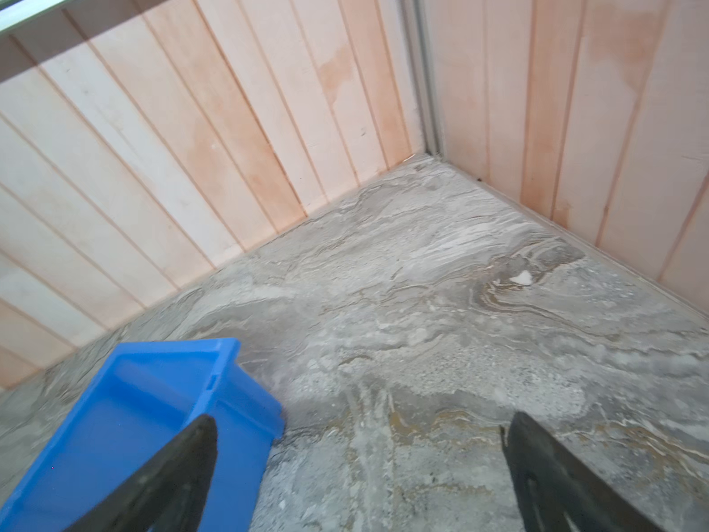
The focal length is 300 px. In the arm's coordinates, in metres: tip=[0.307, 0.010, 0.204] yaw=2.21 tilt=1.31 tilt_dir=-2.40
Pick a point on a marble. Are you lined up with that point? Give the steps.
Marble: pixel (400, 344)
Where the gripper would land if lowered vertically: (453, 525)
Gap right in the picture ≈ -0.023 m
Gap up in the picture ≈ 0.143 m
Picture right, in the arm's axes = (cos(yaw), sin(yaw)) = (cos(2.21), sin(2.21)) = (-0.597, 0.803)
Picture up, in the arm's axes = (-sin(yaw), cos(yaw)) = (-0.803, -0.597)
Move = gap right × picture right + gap up × picture up = -0.023 × (-0.597, 0.803) + 0.143 × (-0.803, -0.597) = (-0.101, -0.104) m
New position = tip + move = (0.307, 0.010) + (-0.101, -0.104) = (0.206, -0.094) m
Distance to move = √((-0.101)² + (-0.104)²) = 0.145 m
Lined up (within 0.02 m)? 0.145 ≥ 0.02, so no
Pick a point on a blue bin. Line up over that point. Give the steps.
Blue bin: pixel (158, 383)
Where the gripper would land if lowered vertically: (453, 525)
Gap right in the picture ≈ -0.257 m
Gap up in the picture ≈ 0.109 m
Picture right, in the arm's axes = (cos(yaw), sin(yaw)) = (cos(2.21), sin(2.21)) = (-0.597, 0.803)
Picture up, in the arm's axes = (-sin(yaw), cos(yaw)) = (-0.803, -0.597)
Move = gap right × picture right + gap up × picture up = -0.257 × (-0.597, 0.803) + 0.109 × (-0.803, -0.597) = (0.066, -0.271) m
New position = tip + move = (0.307, 0.010) + (0.066, -0.271) = (0.373, -0.261) m
Distance to move = √(0.066² + (-0.271)²) = 0.279 m
Lined up already (within 0.02 m)? 0.279 ≥ 0.02, so no
